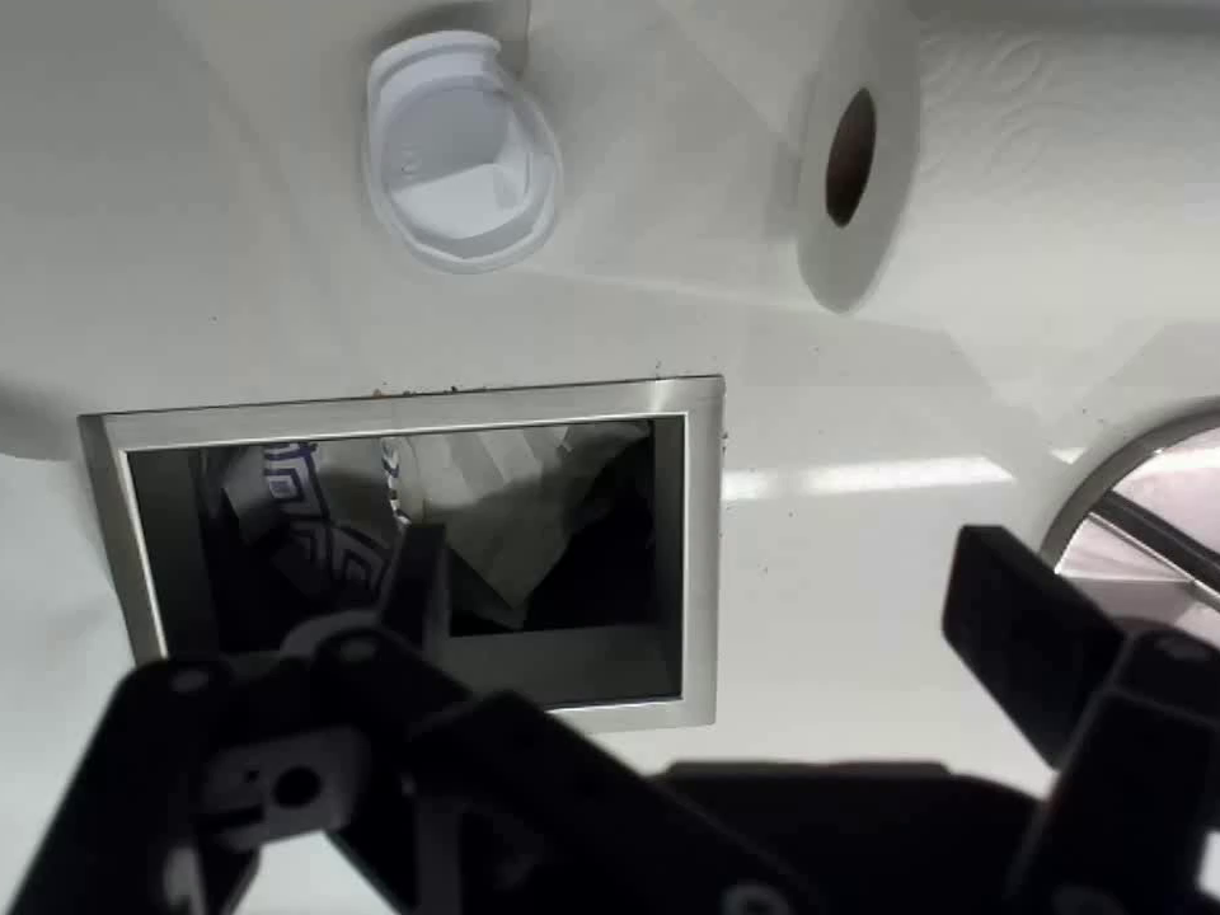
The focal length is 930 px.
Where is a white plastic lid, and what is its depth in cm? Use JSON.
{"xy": [465, 169], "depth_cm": 36.7}
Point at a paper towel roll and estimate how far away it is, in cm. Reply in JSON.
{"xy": [1057, 154], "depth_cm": 28.8}
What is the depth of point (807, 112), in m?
0.379
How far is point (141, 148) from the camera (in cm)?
37.5
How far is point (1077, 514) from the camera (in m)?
0.446
